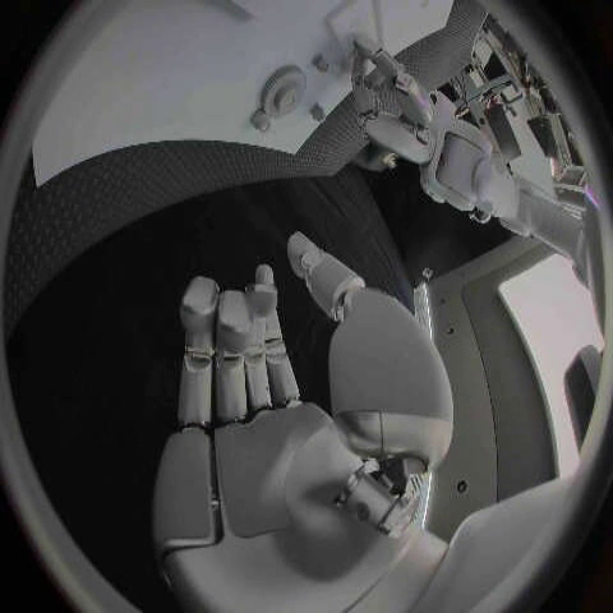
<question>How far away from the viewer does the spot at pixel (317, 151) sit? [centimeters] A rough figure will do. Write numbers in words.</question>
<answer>thirty-nine centimetres</answer>
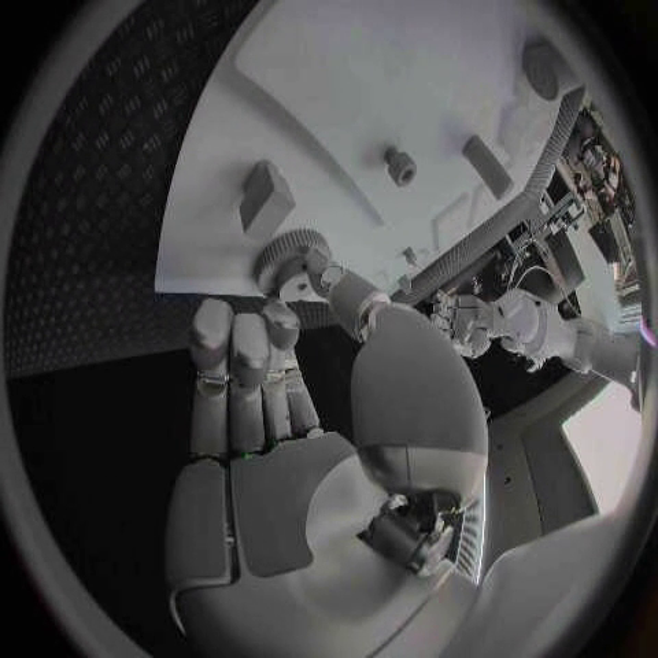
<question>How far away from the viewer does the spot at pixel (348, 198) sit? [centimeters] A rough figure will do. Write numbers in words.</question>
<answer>eleven centimetres</answer>
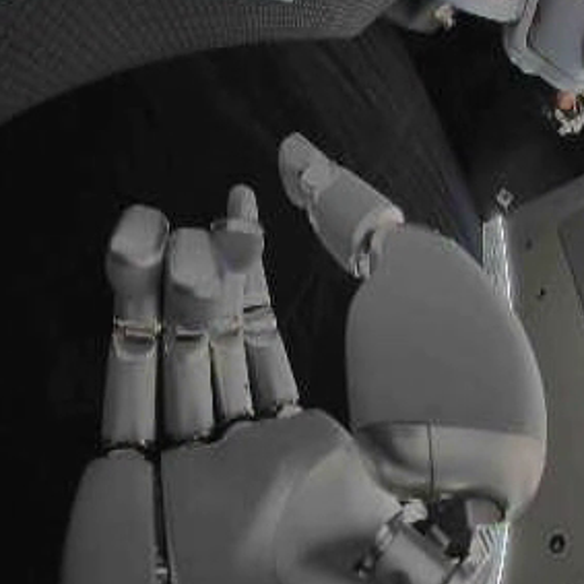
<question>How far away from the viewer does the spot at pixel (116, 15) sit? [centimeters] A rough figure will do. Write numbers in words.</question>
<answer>fourteen centimetres</answer>
